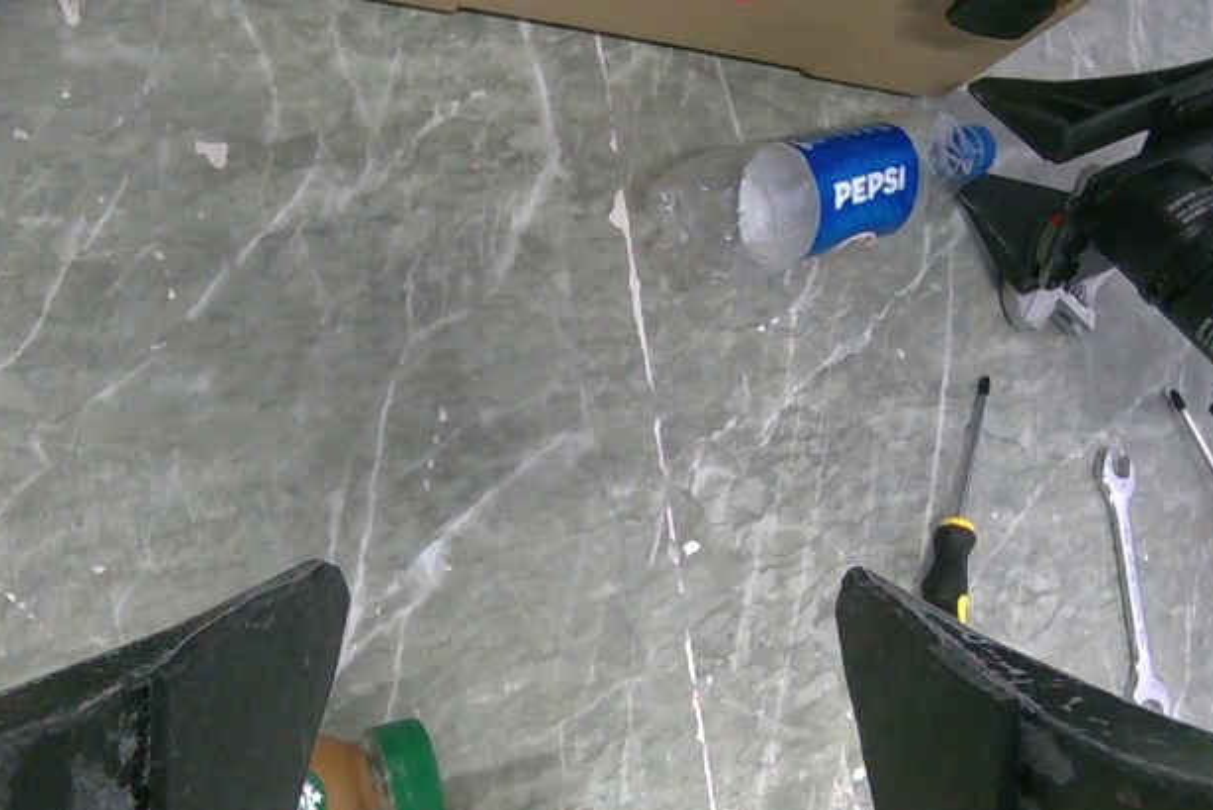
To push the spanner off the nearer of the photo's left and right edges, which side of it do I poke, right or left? left
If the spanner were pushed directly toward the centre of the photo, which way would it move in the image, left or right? left
